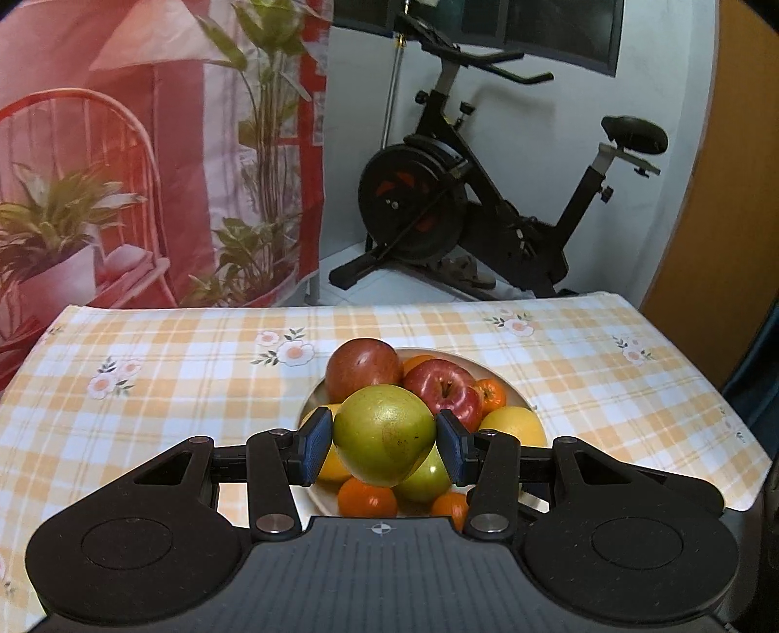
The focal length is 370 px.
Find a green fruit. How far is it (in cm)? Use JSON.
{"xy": [382, 427], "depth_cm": 13.5}
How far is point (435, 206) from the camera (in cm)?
122.8
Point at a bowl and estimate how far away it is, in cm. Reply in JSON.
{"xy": [323, 495], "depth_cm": 22.1}
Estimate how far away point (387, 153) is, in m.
1.24
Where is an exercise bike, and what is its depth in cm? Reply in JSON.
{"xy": [417, 212], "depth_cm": 127.0}
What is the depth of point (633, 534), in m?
0.05
